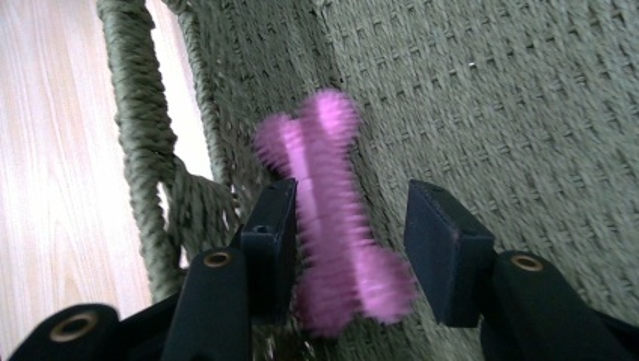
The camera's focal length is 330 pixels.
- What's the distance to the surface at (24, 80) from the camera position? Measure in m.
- about 0.266 metres
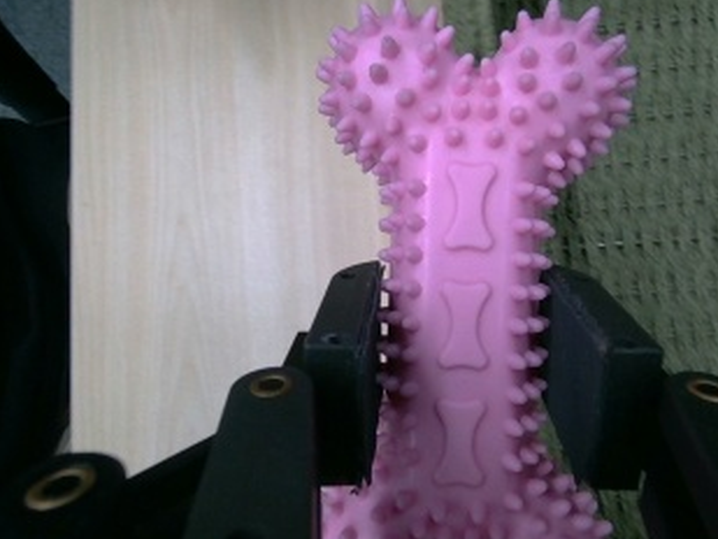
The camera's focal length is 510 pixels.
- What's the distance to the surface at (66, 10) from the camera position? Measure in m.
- about 1.142 metres
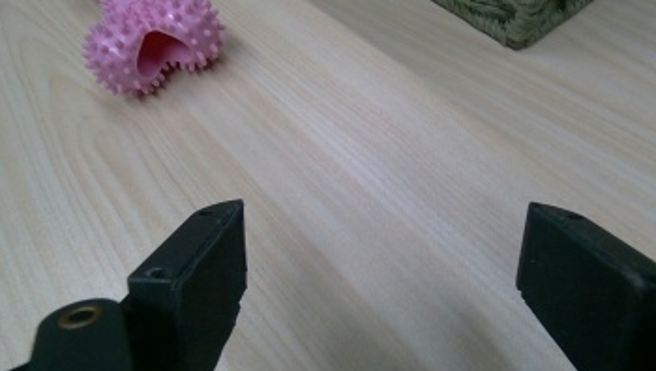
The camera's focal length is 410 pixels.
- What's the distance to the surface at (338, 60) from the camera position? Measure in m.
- about 0.186 metres
